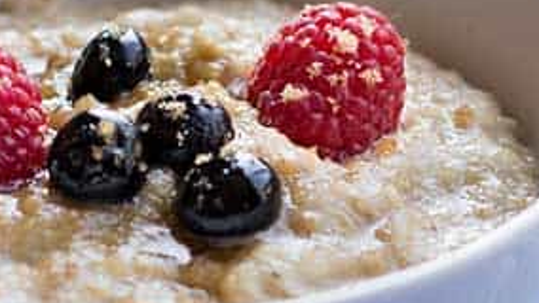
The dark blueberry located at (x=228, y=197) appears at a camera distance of 348 mm.
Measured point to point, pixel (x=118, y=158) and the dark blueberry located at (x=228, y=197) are 16 mm apart.
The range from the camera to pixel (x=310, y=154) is 367 mm.
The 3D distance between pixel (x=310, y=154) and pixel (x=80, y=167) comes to 32 mm.
